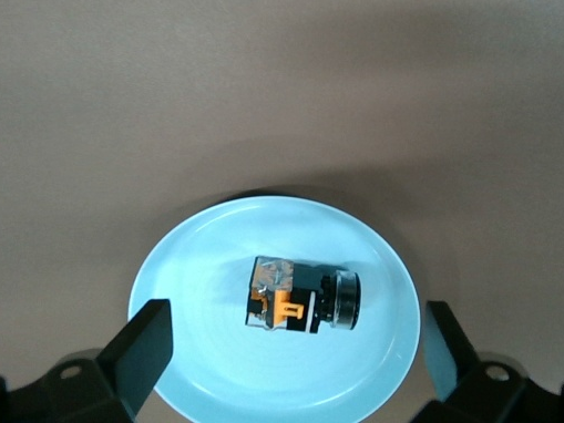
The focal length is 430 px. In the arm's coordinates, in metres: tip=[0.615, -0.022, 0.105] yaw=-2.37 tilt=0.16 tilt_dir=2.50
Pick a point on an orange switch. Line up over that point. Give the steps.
Orange switch: at (300, 297)
Going straight down, the gripper lands at: (303, 221)
Gap right in the image ≈ -0.002 m
Gap up in the image ≈ -0.035 m
Image right, in the arm's axes = (cos(yaw), sin(yaw)) = (cos(-2.37), sin(-2.37)) = (-0.717, -0.697)
Image up, in the arm's axes = (-sin(yaw), cos(yaw)) = (0.697, -0.717)
Move = gap right × image right + gap up × image up = -0.002 × (-0.717, -0.697) + (-0.035) × (0.697, -0.717) = (-0.023, 0.026) m
Target = tip + move = (0.615, -0.022) + (-0.023, 0.026) = (0.592, 0.004) m
Length of the move = √((-0.023)² + 0.026²) = 0.035 m
Already lined up (within 0.02 m)? 0.035 ≥ 0.02, so no
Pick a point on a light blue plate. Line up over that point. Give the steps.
Light blue plate: at (205, 257)
Going straight down, the gripper lands at: (303, 221)
Gap right in the image ≈ -0.063 m
Gap up in the image ≈ -0.024 m
Image right, in the arm's axes = (cos(yaw), sin(yaw)) = (cos(-2.37), sin(-2.37)) = (-0.717, -0.697)
Image up, in the arm's axes = (-sin(yaw), cos(yaw)) = (0.697, -0.717)
Move = gap right × image right + gap up × image up = -0.063 × (-0.717, -0.697) + (-0.024) × (0.697, -0.717) = (0.028, 0.061) m
Target = tip + move = (0.615, -0.022) + (0.028, 0.061) = (0.643, 0.039) m
Length of the move = √(0.028² + 0.061²) = 0.067 m
Already lined up (within 0.02 m)? 0.067 ≥ 0.02, so no
